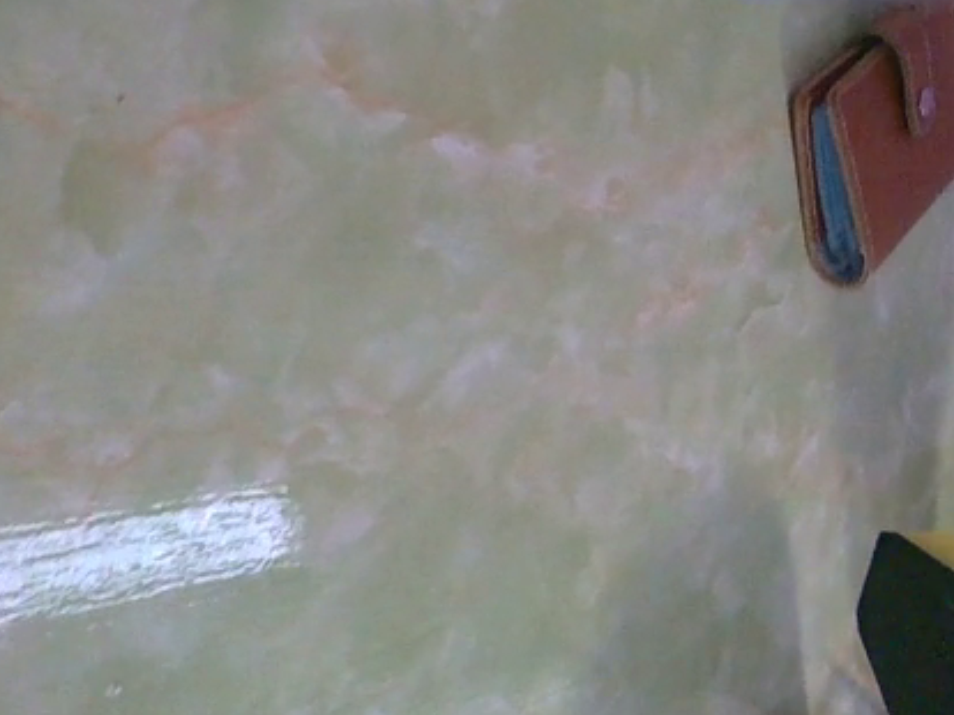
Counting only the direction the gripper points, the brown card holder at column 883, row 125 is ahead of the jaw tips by 227mm.
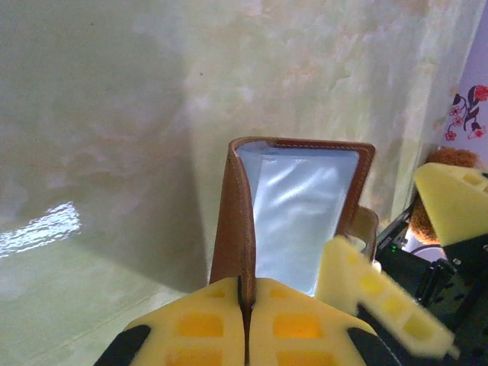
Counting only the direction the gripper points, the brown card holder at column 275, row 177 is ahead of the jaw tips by 55mm.
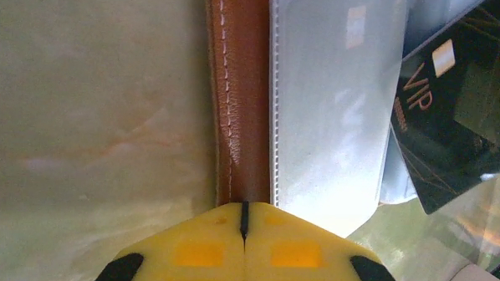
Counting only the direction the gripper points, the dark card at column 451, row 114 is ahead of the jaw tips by 34mm.
